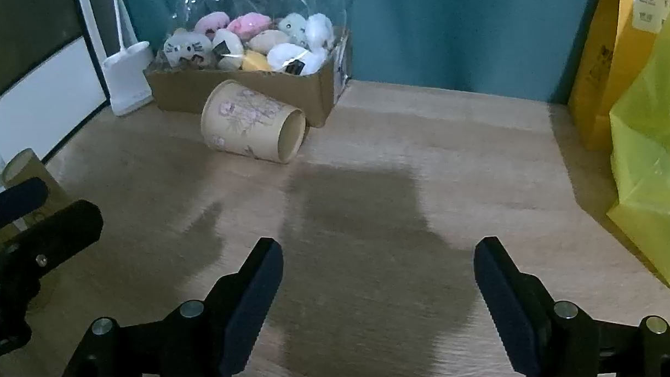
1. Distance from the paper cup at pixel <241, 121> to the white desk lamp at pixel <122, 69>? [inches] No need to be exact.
approx. 12 in
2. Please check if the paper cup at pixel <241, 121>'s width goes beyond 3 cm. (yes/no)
yes
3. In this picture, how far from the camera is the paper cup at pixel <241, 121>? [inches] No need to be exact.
approx. 11 in
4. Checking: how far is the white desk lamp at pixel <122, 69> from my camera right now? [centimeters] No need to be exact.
approx. 40 cm
